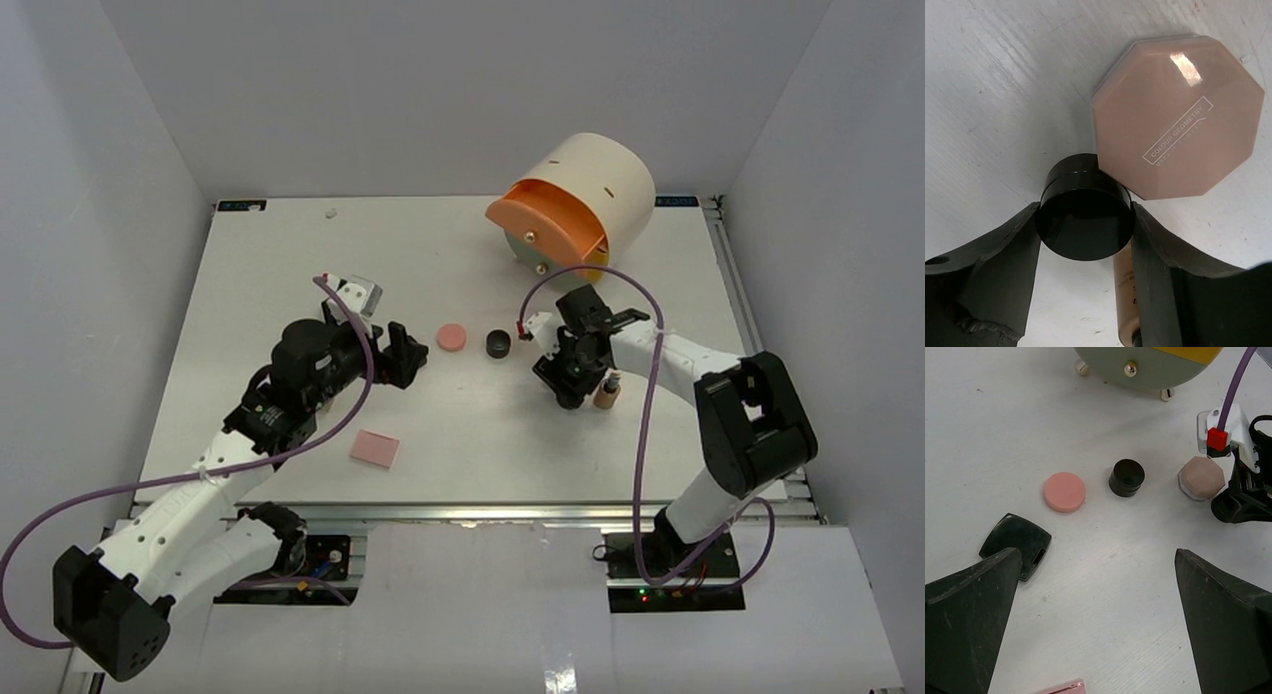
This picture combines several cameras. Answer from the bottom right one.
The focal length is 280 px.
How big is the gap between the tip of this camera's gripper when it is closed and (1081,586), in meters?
0.212

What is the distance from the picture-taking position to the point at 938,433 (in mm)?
395

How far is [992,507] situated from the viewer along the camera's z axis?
36.9 cm

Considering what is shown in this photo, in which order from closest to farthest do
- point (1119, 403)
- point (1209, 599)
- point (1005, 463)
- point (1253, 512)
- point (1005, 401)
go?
point (1209, 599)
point (1253, 512)
point (1005, 463)
point (1005, 401)
point (1119, 403)

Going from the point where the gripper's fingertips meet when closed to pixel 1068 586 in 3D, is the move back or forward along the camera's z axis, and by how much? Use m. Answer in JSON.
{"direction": "forward", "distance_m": 0.198}

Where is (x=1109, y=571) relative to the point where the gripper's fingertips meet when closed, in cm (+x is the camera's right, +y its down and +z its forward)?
(1.5, 4.7, 21.5)

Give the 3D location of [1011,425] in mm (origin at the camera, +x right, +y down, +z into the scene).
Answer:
(-128, -139, 423)

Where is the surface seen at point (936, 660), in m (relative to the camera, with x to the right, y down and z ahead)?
(-0.046, 0.040, 0.080)

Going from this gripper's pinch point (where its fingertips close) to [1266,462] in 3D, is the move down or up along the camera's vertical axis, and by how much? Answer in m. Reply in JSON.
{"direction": "up", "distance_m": 0.084}

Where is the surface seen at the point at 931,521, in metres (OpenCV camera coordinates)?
(-0.202, 0.001, 0.348)

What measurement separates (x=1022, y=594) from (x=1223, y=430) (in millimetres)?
284

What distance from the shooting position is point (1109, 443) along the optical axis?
44.5 cm

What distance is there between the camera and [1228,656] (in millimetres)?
83

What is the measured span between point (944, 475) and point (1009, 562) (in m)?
0.295

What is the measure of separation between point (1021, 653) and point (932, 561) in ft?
0.481

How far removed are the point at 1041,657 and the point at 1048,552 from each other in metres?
0.121

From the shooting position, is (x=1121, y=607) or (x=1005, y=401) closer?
(x=1121, y=607)

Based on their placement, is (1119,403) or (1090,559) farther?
(1119,403)

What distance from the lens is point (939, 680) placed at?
0.082 m

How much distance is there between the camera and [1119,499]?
409 millimetres

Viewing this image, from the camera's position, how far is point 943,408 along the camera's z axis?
1.352 ft

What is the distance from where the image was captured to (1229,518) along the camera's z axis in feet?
1.358

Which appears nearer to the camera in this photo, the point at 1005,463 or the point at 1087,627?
the point at 1087,627

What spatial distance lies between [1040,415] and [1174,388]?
0.260 m

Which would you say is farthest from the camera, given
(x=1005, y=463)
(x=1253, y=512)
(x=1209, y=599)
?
(x=1005, y=463)

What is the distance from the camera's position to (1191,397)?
52.4 centimetres

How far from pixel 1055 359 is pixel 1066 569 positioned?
0.369 metres
